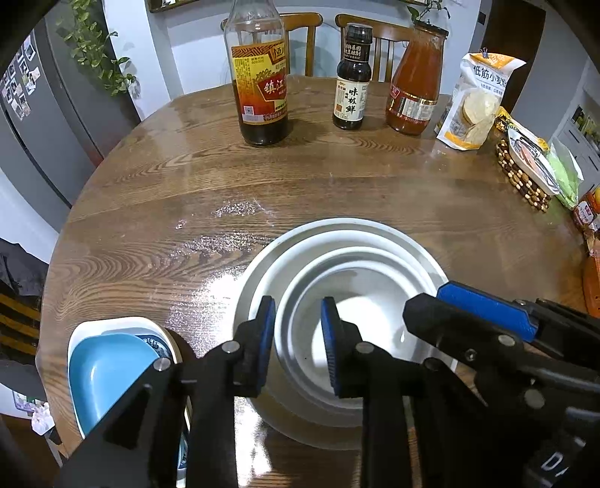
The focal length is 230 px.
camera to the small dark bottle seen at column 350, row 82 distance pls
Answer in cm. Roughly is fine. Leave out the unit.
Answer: 23
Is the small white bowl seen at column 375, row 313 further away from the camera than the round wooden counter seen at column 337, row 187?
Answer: No
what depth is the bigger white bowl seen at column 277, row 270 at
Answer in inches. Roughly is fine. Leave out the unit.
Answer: 5
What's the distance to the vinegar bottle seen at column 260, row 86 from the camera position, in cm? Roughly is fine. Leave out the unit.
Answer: 20
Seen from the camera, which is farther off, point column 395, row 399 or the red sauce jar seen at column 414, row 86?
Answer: red sauce jar seen at column 414, row 86
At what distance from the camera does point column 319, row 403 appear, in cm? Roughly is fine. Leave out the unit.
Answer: 10
